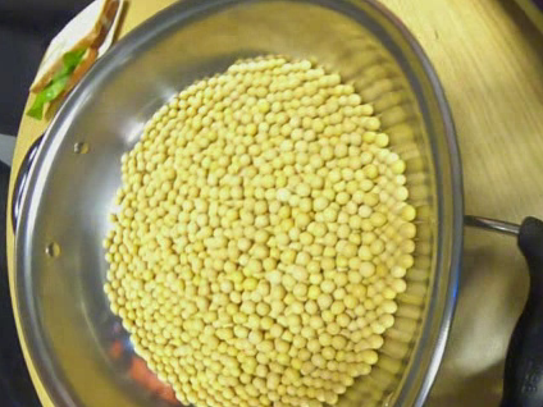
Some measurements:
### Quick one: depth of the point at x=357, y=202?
Around 180 mm

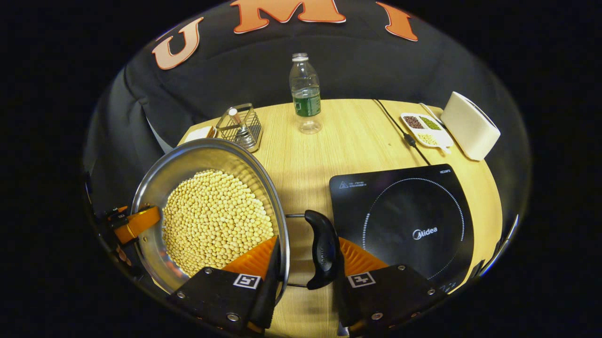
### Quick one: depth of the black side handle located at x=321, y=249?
Around 107 mm

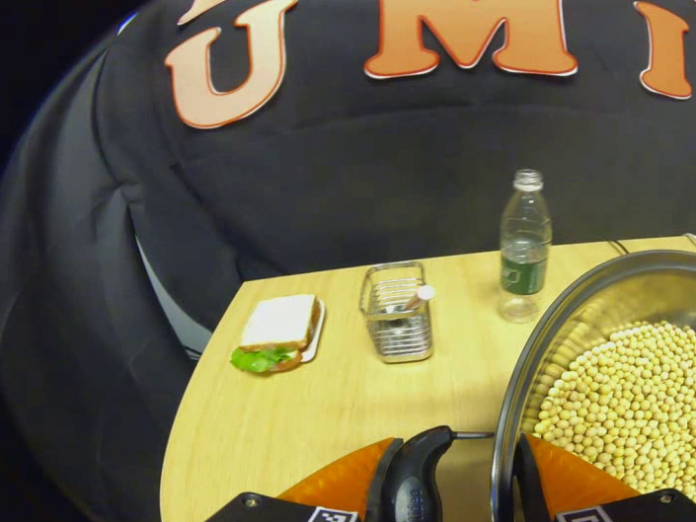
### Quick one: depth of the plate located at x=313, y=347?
Around 433 mm

